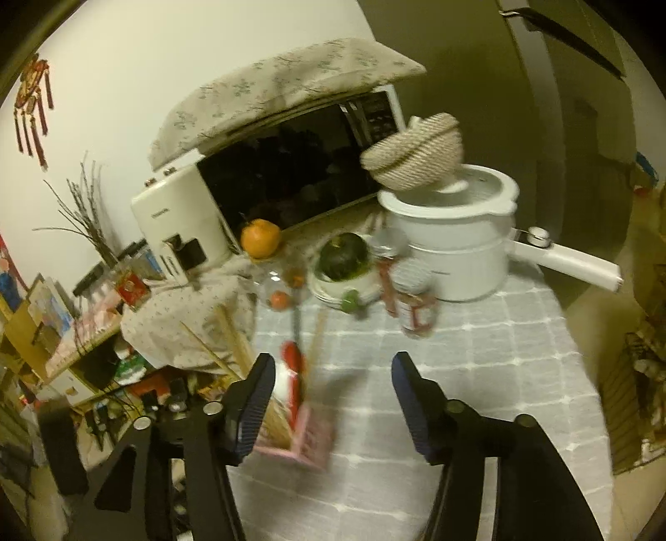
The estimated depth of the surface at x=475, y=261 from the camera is 13 in.
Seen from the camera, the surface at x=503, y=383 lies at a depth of 11 in.
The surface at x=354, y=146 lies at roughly 19 in from the camera.
